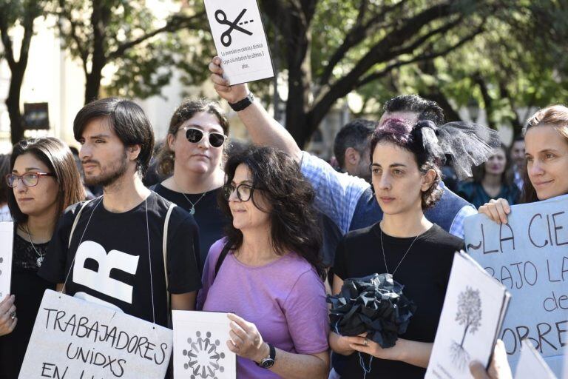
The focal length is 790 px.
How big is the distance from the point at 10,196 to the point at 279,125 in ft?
4.94

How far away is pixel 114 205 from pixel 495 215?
168 cm

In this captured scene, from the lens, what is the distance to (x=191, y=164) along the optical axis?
4555 millimetres

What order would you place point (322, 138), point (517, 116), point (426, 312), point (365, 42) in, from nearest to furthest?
point (426, 312) → point (365, 42) → point (517, 116) → point (322, 138)

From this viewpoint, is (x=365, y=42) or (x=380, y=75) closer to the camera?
(x=380, y=75)

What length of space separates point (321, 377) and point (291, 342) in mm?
189

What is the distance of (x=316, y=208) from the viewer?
148 inches

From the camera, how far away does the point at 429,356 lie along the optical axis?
2971 mm

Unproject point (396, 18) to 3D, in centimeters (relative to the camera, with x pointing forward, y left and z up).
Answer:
(1355, -192, 293)

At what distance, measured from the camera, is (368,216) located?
3943 mm

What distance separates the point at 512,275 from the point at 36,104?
551cm

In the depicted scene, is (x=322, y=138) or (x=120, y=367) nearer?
(x=120, y=367)

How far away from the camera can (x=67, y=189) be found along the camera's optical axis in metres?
4.09

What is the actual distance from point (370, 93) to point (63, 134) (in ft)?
32.6

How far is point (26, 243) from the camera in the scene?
13.1 ft

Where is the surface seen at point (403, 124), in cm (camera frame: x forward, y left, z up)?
(332, -50, 27)

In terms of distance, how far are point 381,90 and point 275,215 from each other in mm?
16311

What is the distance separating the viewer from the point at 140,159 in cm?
375

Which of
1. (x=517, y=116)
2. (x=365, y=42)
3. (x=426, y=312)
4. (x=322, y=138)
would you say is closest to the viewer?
(x=426, y=312)

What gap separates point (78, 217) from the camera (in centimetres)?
369

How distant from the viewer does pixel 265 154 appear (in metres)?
3.48

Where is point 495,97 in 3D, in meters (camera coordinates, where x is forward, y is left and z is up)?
(24.08, -6.44, 2.81)
